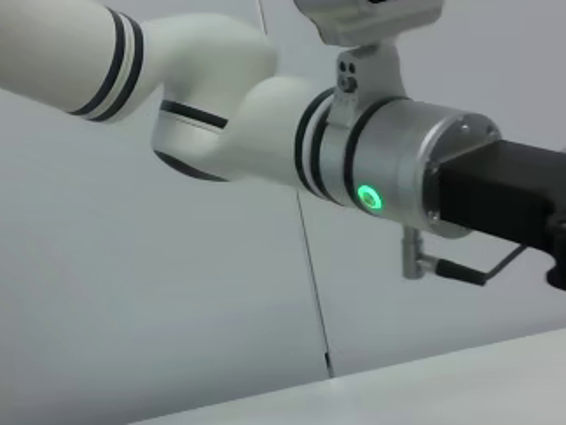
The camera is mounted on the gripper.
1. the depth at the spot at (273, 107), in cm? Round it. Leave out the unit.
56
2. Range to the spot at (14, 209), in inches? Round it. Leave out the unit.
32
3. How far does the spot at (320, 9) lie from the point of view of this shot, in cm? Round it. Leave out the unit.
48
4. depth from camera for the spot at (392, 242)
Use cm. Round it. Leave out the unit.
84
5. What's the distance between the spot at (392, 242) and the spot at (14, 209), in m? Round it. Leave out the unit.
0.30
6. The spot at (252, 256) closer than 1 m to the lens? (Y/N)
Y.
